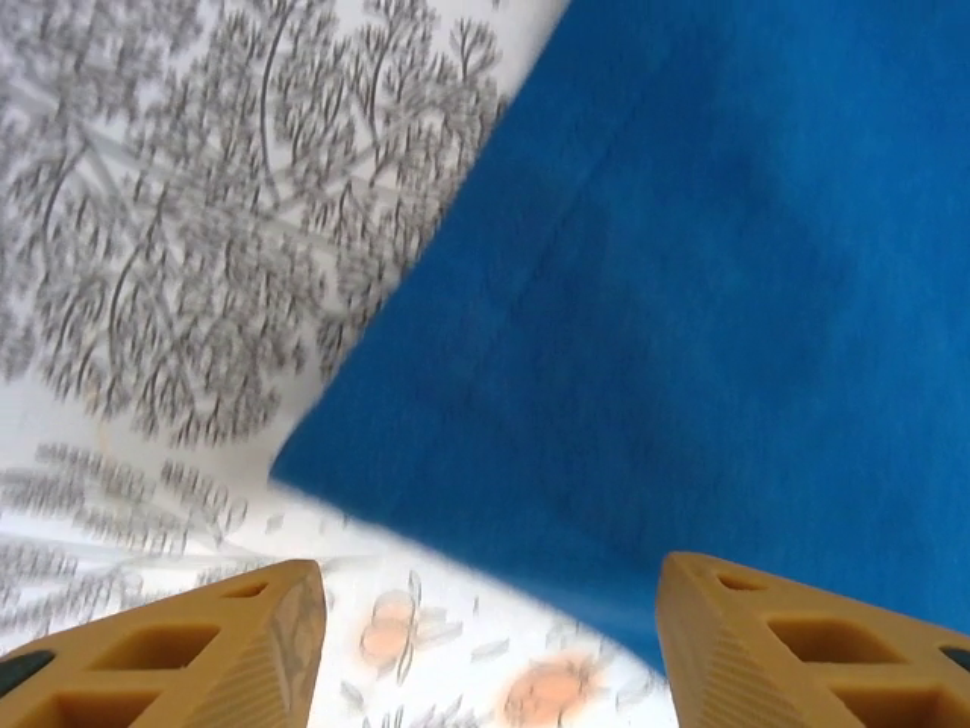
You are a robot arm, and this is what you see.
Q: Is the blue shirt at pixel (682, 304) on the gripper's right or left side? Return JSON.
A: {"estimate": "right"}
